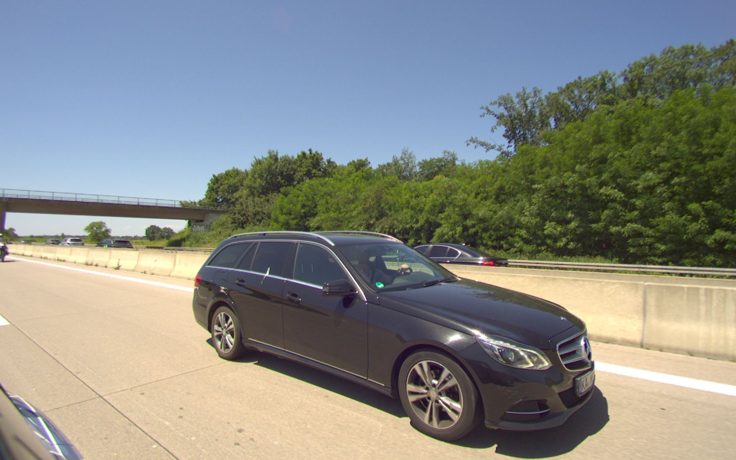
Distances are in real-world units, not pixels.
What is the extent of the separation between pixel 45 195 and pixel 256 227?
27.1 meters

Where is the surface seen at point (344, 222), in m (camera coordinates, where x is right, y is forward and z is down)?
(-2.50, 41.09, -0.74)

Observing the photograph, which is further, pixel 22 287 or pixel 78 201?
pixel 78 201

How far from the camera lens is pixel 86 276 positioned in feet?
48.2

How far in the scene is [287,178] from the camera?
63.1 metres

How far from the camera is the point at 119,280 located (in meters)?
13.3

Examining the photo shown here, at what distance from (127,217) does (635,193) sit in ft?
204

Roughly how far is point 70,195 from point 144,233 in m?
58.5

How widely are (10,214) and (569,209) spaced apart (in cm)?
6614

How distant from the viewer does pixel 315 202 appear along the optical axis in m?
49.2

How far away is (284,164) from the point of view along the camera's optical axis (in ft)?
202

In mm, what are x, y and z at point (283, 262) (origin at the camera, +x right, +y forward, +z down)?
(-1354, 6325, 510)

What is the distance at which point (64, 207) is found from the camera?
53.4 metres

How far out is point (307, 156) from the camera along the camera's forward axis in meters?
67.8

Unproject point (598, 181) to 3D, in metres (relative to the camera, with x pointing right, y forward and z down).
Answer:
(14.55, 25.34, -2.98)

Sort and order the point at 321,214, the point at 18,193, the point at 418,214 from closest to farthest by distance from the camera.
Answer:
the point at 418,214
the point at 321,214
the point at 18,193

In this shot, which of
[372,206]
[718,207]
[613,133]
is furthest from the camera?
[372,206]

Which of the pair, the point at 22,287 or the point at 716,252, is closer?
the point at 22,287

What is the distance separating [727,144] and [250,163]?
5692cm

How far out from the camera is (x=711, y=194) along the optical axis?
22.2 m

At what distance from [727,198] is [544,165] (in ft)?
32.3

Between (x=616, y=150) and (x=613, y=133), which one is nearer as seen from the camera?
(x=616, y=150)

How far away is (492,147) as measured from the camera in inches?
2861
